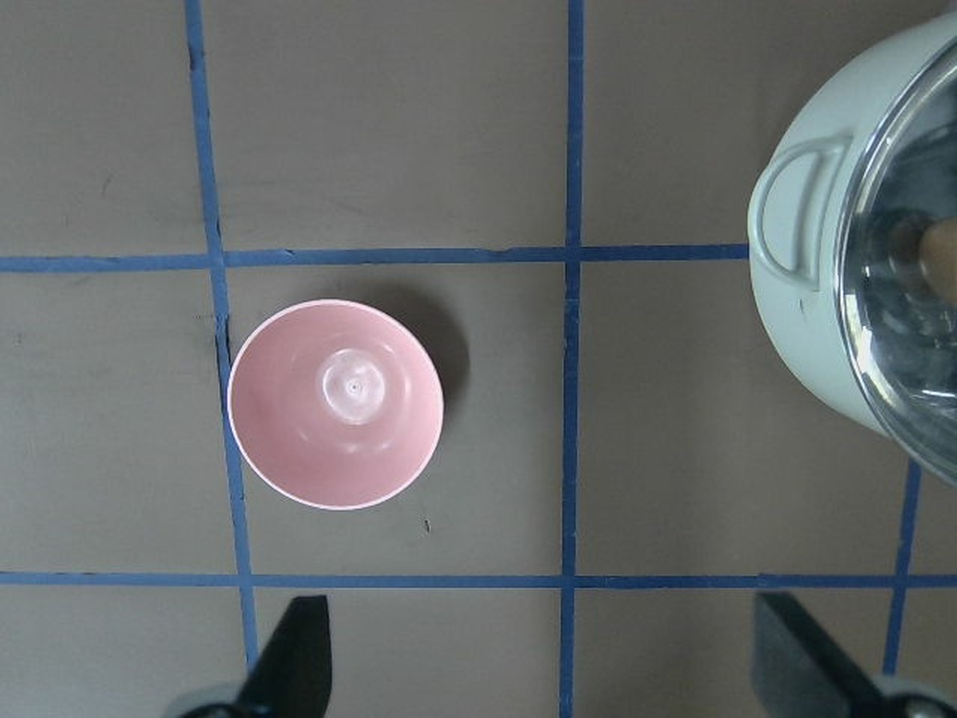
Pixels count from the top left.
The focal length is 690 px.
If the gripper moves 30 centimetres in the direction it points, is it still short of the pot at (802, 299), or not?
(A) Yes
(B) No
B
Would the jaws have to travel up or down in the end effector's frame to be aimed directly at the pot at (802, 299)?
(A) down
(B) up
B
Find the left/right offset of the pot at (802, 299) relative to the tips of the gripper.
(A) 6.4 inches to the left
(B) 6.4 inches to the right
B
